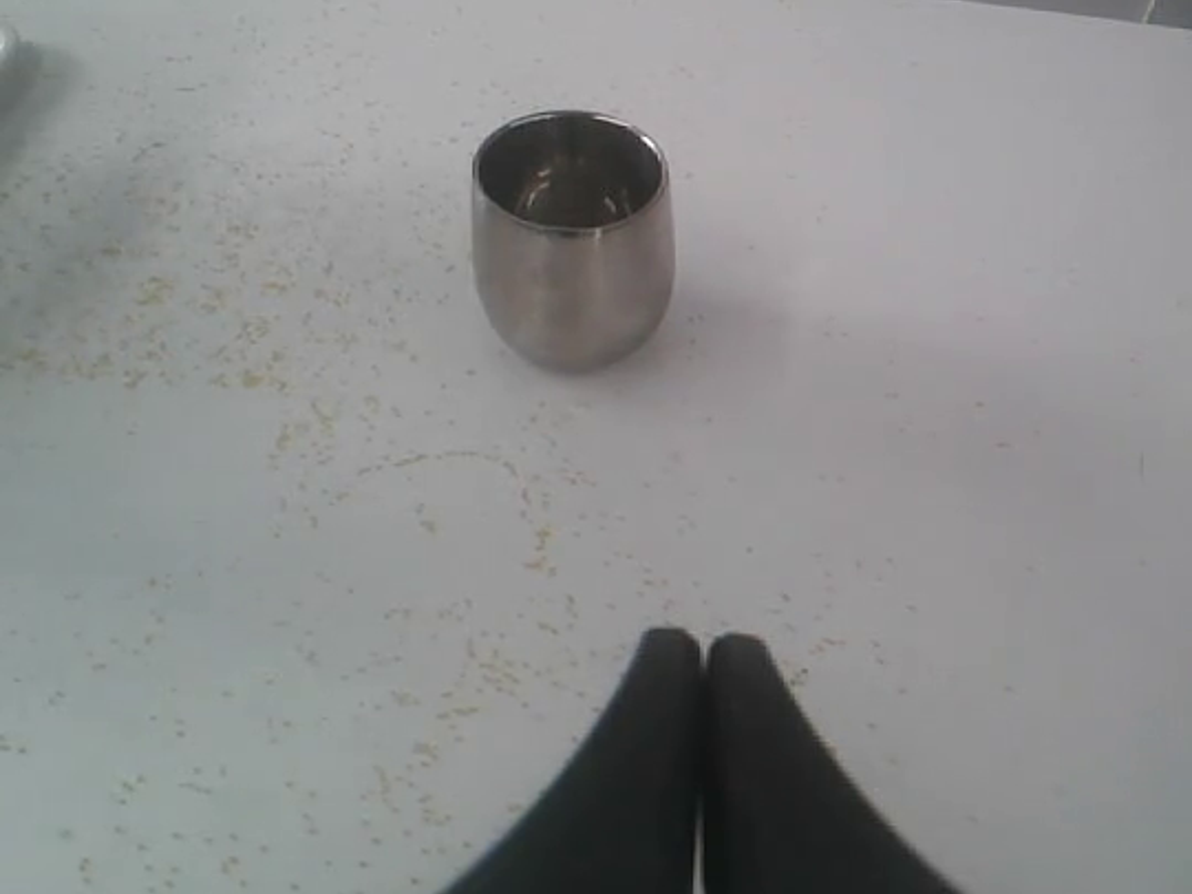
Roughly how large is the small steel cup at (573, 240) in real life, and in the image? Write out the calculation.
Actual size ≈ 9.3 cm
Opposite edges: (573, 111), (573, 369)
Size in pixels = 369 − 111 = 258 px
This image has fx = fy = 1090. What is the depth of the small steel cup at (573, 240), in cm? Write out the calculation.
Depth = focal length × actual size ÷ size in pixels = 1090 × 9.3 ÷ 258 = 39.3 cm
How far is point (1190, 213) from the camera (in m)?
0.495
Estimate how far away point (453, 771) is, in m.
0.315
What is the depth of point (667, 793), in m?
0.084
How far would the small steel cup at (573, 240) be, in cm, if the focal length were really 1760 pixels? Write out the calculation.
Depth = focal length × actual size ÷ size in pixels = 1760 × 9.3 ÷ 258 = 63.4 cm
